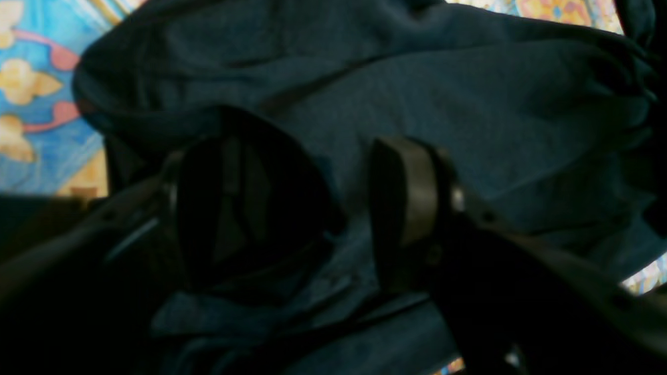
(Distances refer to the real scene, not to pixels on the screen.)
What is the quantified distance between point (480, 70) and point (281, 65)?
0.10m

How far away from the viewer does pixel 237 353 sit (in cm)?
12.9

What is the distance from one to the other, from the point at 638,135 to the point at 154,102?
0.29 metres

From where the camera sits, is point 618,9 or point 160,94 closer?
point 160,94

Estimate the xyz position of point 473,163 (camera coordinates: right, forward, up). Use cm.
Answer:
(6.3, 17.0, 1.1)

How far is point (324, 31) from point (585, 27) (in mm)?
200

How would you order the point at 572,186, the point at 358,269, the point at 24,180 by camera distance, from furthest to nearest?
the point at 572,186
the point at 358,269
the point at 24,180

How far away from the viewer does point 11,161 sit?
0.335ft

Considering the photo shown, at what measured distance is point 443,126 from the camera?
159 mm

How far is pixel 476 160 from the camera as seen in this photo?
171 millimetres

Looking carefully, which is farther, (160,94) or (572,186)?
(572,186)

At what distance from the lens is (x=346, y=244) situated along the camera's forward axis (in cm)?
13.3

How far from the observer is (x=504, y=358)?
0.251ft

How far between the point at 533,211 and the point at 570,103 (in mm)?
67

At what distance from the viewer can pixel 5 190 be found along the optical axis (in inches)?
4.00

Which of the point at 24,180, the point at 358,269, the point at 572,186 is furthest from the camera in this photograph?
the point at 572,186

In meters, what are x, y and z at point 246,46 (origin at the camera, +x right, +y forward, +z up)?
(-0.031, 0.125, 0.050)

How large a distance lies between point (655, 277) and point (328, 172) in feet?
1.06

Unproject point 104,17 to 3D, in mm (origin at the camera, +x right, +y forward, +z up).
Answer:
(-75, 113, 56)

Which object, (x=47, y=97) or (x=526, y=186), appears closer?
(x=47, y=97)

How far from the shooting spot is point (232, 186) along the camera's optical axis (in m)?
0.11

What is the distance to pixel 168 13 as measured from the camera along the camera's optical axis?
11.5 centimetres

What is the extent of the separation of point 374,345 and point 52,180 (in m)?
0.13
